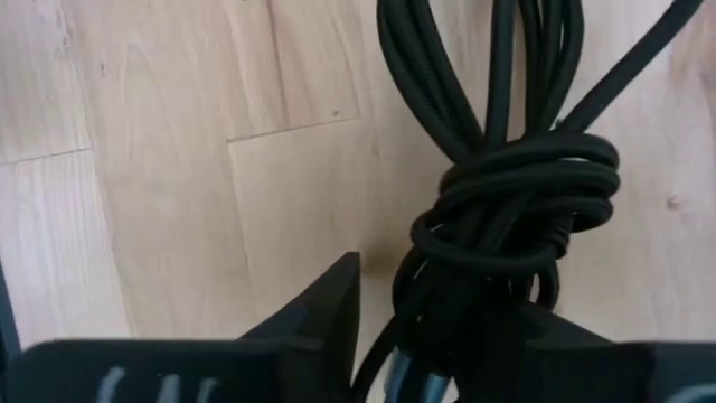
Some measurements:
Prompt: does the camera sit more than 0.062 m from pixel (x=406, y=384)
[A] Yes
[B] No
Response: A

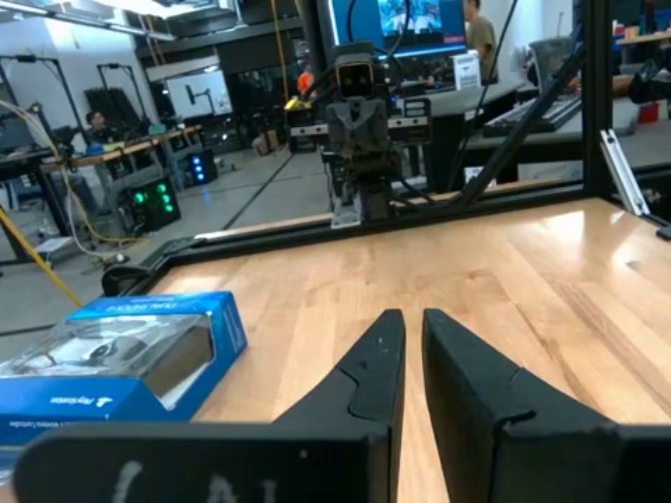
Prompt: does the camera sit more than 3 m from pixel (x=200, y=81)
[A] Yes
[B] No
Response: A

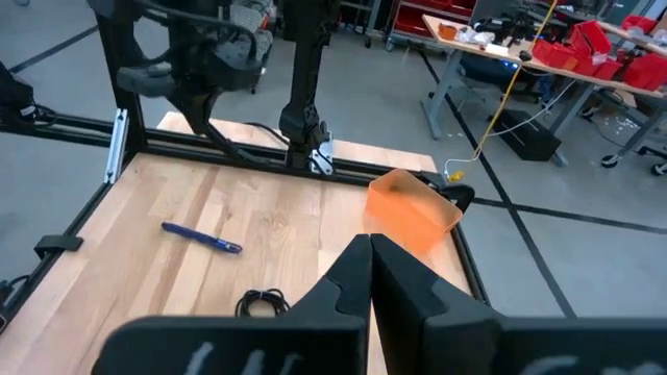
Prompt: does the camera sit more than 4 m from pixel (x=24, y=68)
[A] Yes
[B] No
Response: B

